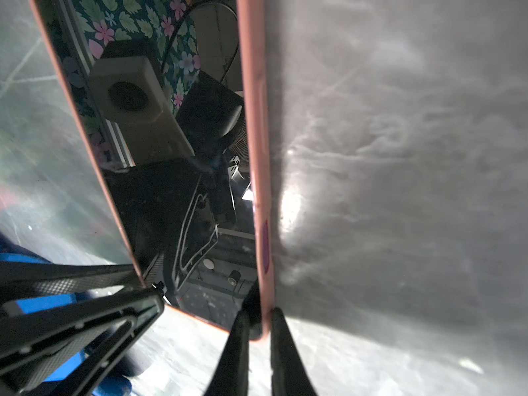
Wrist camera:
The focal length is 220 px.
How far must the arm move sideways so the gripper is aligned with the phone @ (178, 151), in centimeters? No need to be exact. 3 cm to the left
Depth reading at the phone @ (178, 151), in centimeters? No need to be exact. 8 cm
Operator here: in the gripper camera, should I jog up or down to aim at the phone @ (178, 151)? Up
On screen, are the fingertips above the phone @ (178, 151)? No
